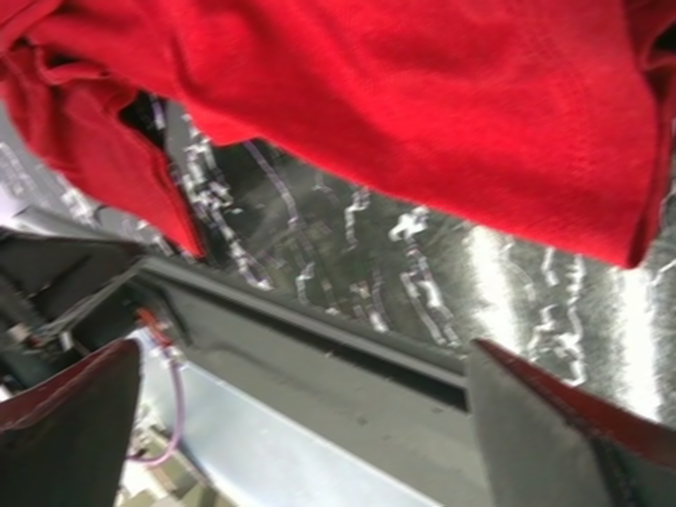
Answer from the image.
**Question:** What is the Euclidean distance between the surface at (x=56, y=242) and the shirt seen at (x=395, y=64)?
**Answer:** 0.260 m

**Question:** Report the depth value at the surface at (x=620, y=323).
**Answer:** 0.220 m

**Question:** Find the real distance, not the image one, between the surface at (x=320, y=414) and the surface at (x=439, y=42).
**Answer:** 0.344 m

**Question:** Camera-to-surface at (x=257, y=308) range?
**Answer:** 0.438 m

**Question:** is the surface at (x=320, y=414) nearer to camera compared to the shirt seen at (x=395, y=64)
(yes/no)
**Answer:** No

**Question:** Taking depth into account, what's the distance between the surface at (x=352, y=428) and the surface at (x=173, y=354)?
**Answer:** 0.296 m

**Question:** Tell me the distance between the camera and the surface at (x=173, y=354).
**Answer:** 0.664 m

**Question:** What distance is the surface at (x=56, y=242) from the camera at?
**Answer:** 0.366 m

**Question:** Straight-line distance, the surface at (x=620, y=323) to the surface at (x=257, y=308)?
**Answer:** 0.270 m

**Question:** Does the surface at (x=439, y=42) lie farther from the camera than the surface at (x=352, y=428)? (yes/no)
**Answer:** No

